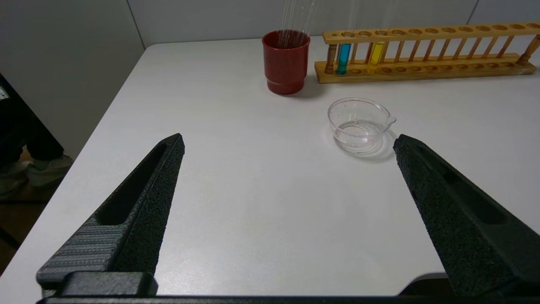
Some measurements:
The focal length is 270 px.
<question>If I drew a straight line from pixel (332, 48) to pixel (328, 101), how long would it be?
[A] 9.9 cm
[B] 21.0 cm
[C] 4.7 cm
[D] 44.7 cm</question>
<answer>[A]</answer>
<question>Quick one: depth of pixel (510, 284)?
[A] 10.7 cm
[B] 18.1 cm
[C] 3.7 cm
[D] 6.3 cm</question>
<answer>[D]</answer>
<question>Could you check which is nearer to the camera, pixel (394, 224) or pixel (328, 101)?
[A] pixel (328, 101)
[B] pixel (394, 224)</question>
<answer>[B]</answer>
<question>Range to pixel (436, 210)?
[A] 16.5 cm
[B] 9.4 cm
[C] 50.5 cm
[D] 28.8 cm</question>
<answer>[B]</answer>
<question>the depth at pixel (419, 126)?
[A] 41.5 cm
[B] 26.8 cm</question>
<answer>[A]</answer>
<question>From this vantage point, how far off is pixel (159, 102)?
[A] 30.5 cm
[B] 48.9 cm</question>
<answer>[B]</answer>
